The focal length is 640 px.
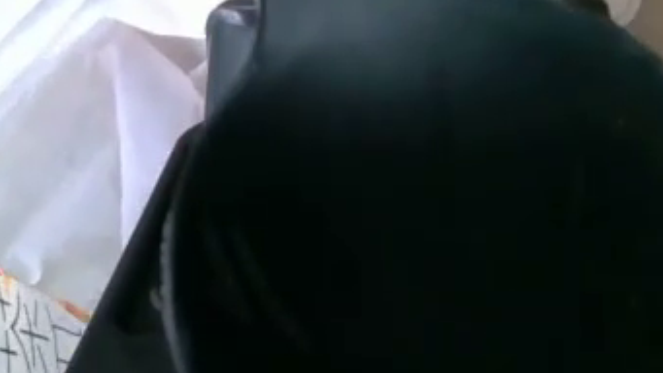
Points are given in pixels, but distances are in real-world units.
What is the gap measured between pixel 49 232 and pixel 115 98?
73mm

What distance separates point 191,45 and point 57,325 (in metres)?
0.155

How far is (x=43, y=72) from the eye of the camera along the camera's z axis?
0.926 feet

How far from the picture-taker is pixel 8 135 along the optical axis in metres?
0.278

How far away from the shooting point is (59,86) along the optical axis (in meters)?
0.292

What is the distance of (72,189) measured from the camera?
0.293m

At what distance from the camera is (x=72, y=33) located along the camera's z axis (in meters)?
0.284

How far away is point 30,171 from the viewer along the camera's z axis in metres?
0.291

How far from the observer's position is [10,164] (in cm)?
28.4

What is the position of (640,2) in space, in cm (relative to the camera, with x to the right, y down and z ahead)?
(15.1, -9.1, 32.5)

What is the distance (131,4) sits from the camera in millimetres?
285

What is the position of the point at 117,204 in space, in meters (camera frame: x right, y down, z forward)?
(-0.100, 0.008, 0.289)

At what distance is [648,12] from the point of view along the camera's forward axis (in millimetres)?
323

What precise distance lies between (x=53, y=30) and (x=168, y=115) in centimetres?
6.5

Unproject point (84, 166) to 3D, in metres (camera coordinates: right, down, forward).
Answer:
(-0.120, -0.010, 0.297)
